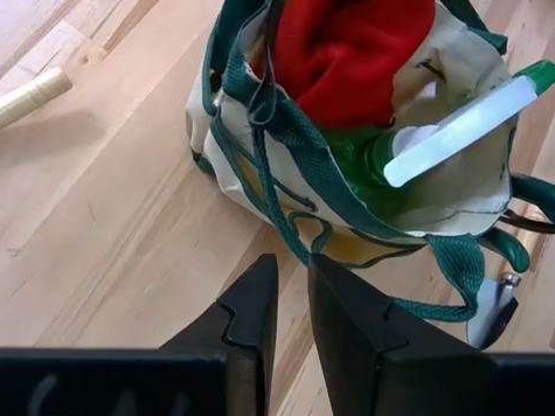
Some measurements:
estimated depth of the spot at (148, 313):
0.268 meters
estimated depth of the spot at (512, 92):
0.189 meters
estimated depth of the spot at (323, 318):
0.089 meters
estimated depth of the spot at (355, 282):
0.085 meters
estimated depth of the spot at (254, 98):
0.173 meters
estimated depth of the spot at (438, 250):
0.180 meters
